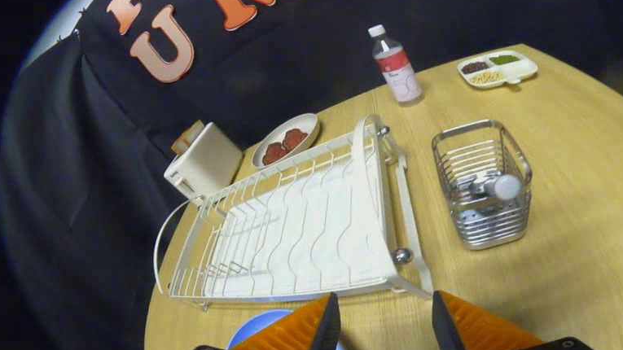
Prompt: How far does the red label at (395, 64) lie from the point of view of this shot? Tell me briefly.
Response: Its depth is about 16.6 inches.

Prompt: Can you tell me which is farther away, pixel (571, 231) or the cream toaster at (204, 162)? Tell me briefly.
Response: The cream toaster at (204, 162) is more distant.

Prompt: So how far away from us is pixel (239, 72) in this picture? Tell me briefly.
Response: 29.0 inches.

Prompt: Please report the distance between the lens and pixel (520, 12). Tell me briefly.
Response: Roughly 15.7 inches from the viewpoint.

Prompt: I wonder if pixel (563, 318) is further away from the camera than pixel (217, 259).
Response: No.

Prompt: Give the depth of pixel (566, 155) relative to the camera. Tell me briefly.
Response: Its depth is about 8.0 inches.

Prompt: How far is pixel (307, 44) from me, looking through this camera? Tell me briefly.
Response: Roughly 25.0 inches.

